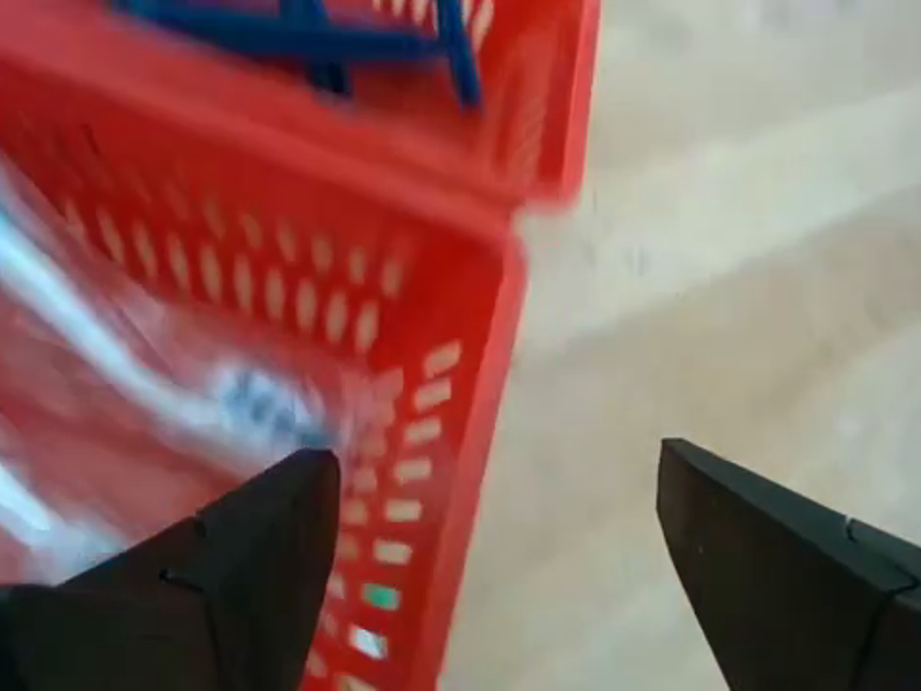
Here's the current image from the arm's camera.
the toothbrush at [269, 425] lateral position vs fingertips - left: 49 millimeters
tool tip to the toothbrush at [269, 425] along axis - 31 millimeters
